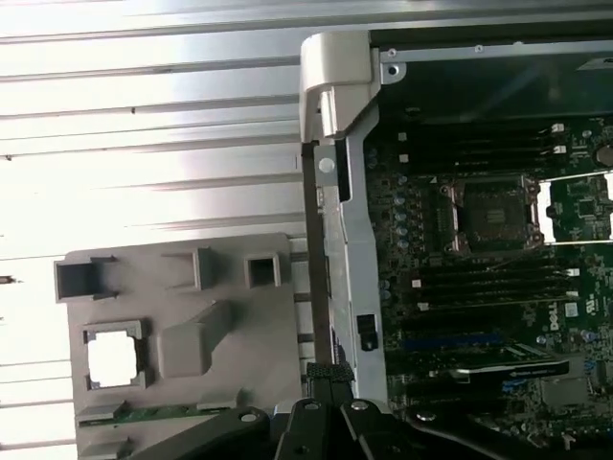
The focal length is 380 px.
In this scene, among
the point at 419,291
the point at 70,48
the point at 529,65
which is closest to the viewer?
the point at 529,65

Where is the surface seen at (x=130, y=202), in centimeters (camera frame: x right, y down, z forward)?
(-17.3, -3.2, 37.1)

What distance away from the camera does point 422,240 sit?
35.8cm

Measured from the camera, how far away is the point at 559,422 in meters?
0.36

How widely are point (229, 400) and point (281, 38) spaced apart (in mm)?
353

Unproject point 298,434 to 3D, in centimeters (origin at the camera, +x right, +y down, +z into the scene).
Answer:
(-0.2, 5.2, 9.7)

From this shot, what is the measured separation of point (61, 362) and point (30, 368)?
3.1 centimetres

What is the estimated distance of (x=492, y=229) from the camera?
360mm

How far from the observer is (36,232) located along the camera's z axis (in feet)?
1.21

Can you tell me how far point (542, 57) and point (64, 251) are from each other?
423 mm

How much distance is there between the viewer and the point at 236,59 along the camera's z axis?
0.38 metres

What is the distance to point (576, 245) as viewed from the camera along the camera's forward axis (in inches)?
14.38

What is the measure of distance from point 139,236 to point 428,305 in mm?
286

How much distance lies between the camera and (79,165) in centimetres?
37.1

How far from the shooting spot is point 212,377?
36.1 cm

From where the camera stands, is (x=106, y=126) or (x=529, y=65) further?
(x=106, y=126)

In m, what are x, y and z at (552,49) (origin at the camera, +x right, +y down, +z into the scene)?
(0.142, -0.107, 0.216)

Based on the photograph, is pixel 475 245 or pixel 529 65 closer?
pixel 529 65

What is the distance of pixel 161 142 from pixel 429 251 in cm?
28.2

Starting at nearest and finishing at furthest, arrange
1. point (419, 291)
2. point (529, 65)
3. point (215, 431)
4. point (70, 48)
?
1. point (215, 431)
2. point (529, 65)
3. point (419, 291)
4. point (70, 48)

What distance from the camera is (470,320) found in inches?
14.11

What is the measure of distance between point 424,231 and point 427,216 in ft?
0.05
